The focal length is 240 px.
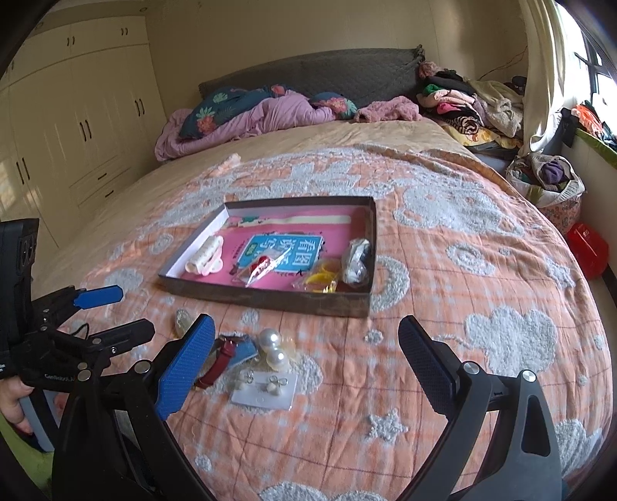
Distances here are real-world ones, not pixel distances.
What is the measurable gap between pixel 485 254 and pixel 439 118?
4.906 feet

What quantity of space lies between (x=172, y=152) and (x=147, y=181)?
41.8 centimetres

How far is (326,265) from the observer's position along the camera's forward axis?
0.312 m

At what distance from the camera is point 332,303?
0.807ft

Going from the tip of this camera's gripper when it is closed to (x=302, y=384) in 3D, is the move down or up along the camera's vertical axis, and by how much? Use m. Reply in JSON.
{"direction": "down", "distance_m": 0.093}

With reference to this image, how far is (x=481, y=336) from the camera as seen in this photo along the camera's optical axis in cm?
19.3

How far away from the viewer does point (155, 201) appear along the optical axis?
0.756 meters

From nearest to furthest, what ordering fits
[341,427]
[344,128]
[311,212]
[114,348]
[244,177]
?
[114,348], [341,427], [311,212], [244,177], [344,128]

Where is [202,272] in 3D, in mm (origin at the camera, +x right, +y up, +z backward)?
(-154, -29, -326)

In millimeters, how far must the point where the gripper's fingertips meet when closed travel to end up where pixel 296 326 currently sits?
142

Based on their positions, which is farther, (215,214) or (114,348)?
(215,214)

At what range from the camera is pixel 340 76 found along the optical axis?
1.578 m

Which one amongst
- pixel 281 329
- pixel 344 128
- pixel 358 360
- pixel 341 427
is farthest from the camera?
pixel 344 128

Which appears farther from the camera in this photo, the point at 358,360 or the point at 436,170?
the point at 436,170

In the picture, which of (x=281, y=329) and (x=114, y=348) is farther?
(x=281, y=329)

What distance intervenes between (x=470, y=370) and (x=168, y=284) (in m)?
0.367

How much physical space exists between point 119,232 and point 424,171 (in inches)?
37.58

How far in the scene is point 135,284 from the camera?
1.178 ft

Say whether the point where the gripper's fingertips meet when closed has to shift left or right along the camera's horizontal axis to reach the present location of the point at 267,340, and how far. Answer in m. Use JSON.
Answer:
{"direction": "left", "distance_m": 0.040}

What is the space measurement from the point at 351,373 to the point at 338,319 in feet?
0.223

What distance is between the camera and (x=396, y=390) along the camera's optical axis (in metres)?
0.180

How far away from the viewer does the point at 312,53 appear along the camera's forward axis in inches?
62.63

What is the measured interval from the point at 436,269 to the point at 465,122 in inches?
57.24

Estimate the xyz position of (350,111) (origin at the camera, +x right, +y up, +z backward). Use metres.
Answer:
(0.291, 0.937, -1.345)

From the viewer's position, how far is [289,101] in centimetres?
135.0

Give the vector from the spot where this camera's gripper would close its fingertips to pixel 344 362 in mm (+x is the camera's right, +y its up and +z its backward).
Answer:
(36, -73, -88)

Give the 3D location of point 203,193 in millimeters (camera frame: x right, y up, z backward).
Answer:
(-315, 182, -657)
